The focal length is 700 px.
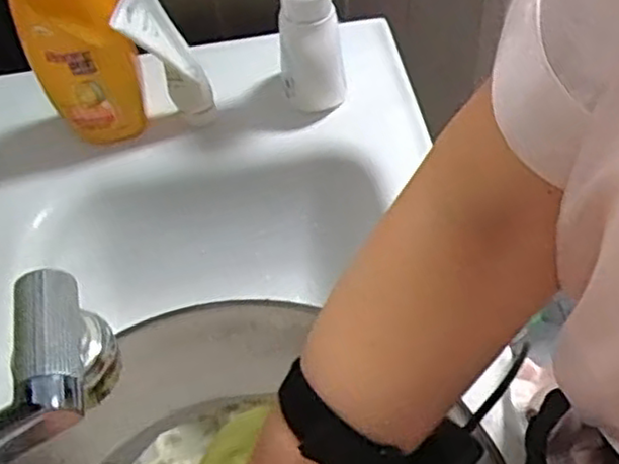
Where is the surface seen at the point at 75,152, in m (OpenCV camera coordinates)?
(-0.231, -0.079, 0.692)

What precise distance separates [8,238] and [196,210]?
0.173 metres

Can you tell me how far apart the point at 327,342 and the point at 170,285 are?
1.349ft

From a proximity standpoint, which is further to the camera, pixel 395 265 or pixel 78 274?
pixel 78 274

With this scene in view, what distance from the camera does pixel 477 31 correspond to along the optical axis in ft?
3.008

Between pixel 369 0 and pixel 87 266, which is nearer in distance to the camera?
pixel 87 266

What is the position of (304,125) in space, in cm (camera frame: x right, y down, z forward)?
(-0.5, -10.7, 70.2)

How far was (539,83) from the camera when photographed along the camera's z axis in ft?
0.828

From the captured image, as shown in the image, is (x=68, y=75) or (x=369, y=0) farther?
(x=369, y=0)

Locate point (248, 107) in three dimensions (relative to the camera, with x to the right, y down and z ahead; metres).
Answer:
(-0.062, -0.126, 0.706)

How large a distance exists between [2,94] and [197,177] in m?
0.255

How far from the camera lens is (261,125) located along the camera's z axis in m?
0.701

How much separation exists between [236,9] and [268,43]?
61mm

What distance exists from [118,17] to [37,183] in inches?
7.14

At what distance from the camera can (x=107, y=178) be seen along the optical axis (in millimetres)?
673

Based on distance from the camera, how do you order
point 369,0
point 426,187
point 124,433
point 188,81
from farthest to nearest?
point 369,0 → point 188,81 → point 124,433 → point 426,187

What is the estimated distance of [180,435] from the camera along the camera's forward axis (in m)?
0.559

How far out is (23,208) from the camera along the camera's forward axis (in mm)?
656

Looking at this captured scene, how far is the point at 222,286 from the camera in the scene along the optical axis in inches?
28.65

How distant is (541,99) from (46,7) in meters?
0.453

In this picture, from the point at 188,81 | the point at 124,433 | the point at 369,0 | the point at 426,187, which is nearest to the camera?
the point at 426,187

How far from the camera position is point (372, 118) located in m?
0.712

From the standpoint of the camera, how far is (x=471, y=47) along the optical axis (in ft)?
3.062
